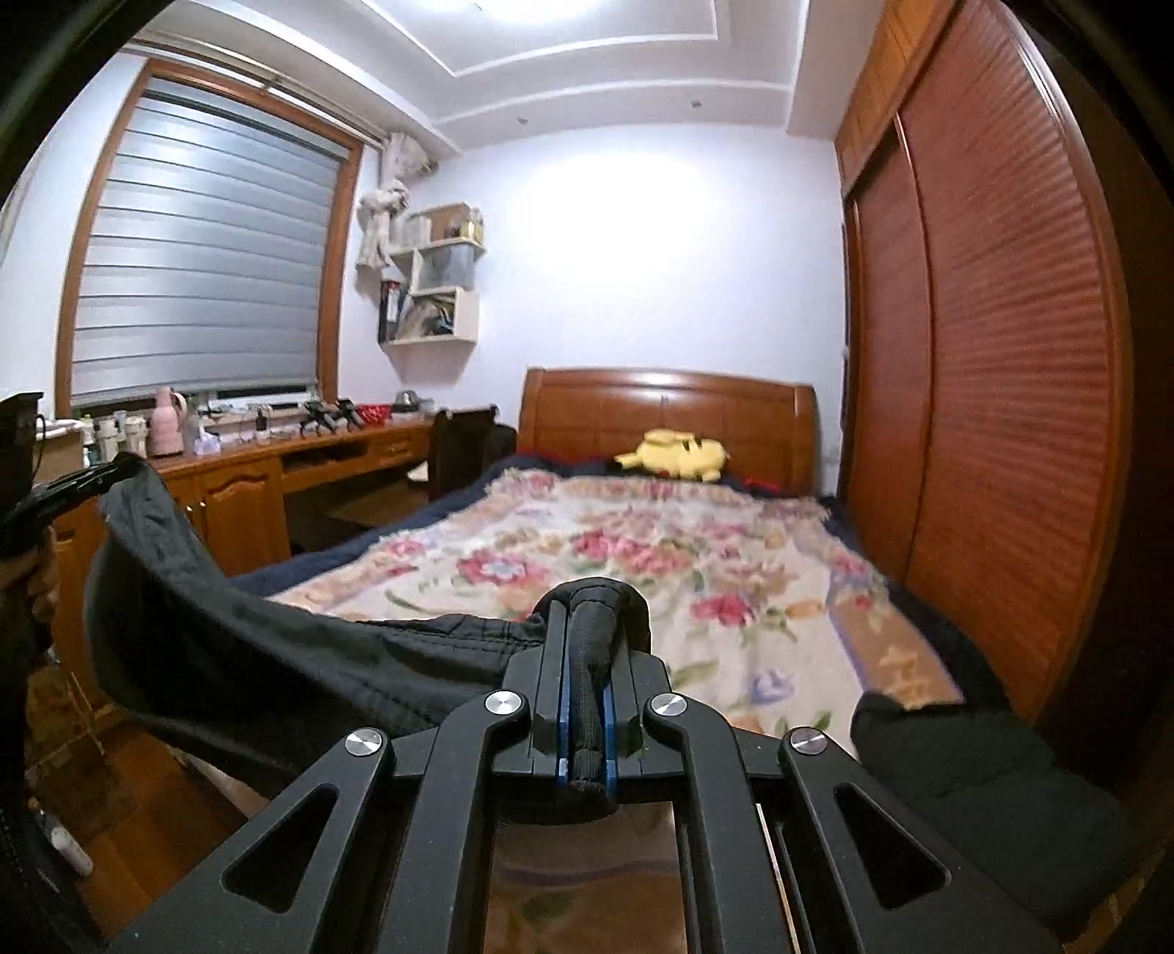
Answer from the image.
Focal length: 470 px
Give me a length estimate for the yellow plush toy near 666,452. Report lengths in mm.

~371 mm

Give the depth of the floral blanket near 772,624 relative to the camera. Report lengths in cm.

~79.4 cm

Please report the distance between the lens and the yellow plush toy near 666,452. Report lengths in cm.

~194.5 cm

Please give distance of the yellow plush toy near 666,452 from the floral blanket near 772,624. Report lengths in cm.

~122.1 cm

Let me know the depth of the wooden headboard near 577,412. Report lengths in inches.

~88.2 in

